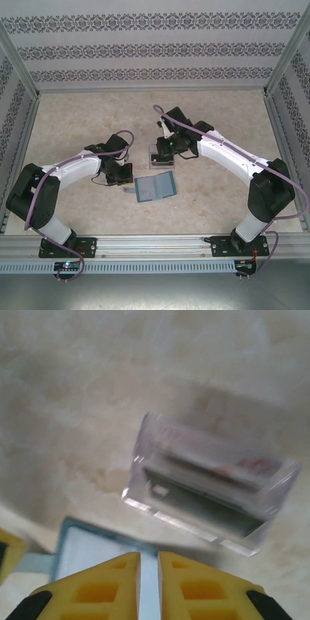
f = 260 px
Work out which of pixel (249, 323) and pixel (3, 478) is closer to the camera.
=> Pixel (249, 323)
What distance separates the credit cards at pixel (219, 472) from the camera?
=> Approximately 0.19 meters
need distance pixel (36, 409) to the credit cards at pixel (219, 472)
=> Approximately 0.20 meters
